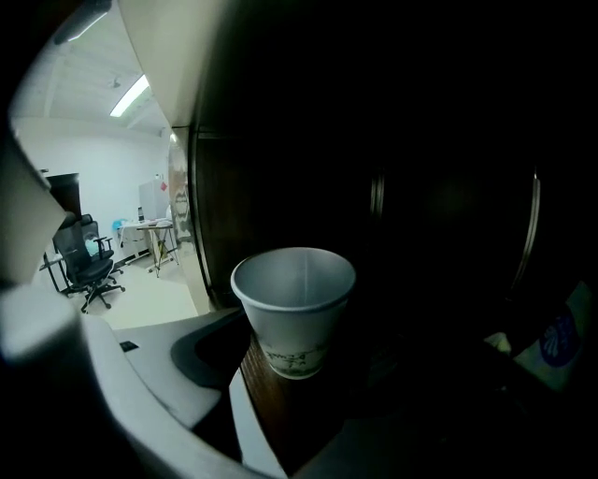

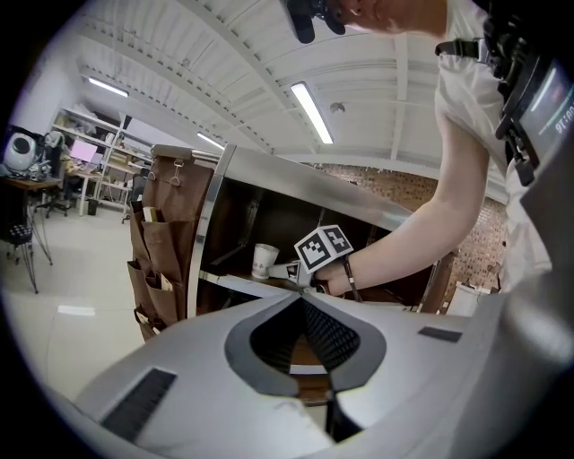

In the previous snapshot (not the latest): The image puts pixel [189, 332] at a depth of 4 cm.
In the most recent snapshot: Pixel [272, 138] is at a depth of 244 cm.
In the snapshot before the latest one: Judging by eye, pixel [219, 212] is 17 cm from the camera.
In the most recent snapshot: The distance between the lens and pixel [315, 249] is 24 cm.
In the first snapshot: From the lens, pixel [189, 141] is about 13 cm away.
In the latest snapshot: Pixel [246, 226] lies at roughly 64 cm from the camera.
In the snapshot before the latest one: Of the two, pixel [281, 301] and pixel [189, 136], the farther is pixel [189, 136].
